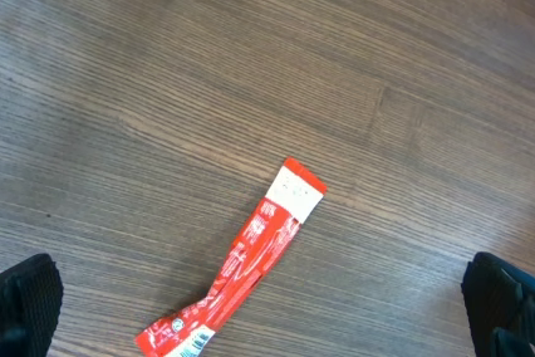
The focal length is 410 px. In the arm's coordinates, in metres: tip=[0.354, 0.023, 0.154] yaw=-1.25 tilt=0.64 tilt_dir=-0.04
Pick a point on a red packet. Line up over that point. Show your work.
Red packet: pixel (176, 337)
Where the gripper would land: (192, 220)
Error right in the image ≈ -0.008 m
Error up in the image ≈ -0.068 m
Image right, in the arm's axes = (cos(yaw), sin(yaw)) = (cos(-1.25), sin(-1.25)) = (0.315, -0.949)
Image up, in the arm's axes = (-sin(yaw), cos(yaw)) = (0.949, 0.315)
Move = error right × image right + error up × image up = -0.008 × (0.315, -0.949) + (-0.068) × (0.949, 0.315) = (-0.067, -0.014) m
New position = tip + move = (0.354, 0.023) + (-0.067, -0.014) = (0.287, 0.009) m
Distance to move = √((-0.067)² + (-0.014)²) = 0.068 m
Lined up already (within 0.02 m)? 0.068 ≥ 0.02, so no
